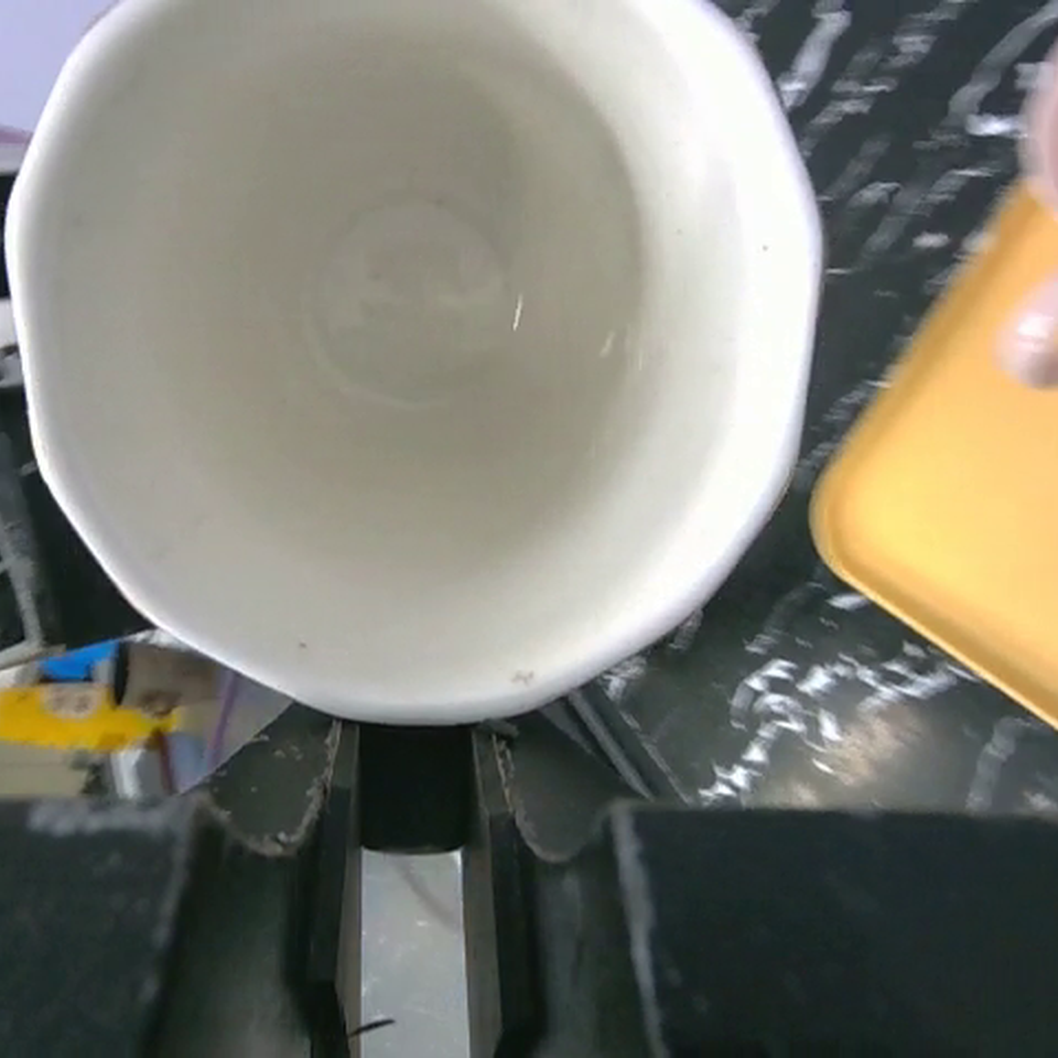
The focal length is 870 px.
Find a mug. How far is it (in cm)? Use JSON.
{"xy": [415, 298], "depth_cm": 11.5}
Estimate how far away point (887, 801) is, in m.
0.34
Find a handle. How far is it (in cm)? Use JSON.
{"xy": [1043, 362], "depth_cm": 25.8}
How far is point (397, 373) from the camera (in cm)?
11.8
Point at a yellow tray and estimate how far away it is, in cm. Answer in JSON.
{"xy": [970, 501], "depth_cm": 32.9}
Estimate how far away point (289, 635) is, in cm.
9.8
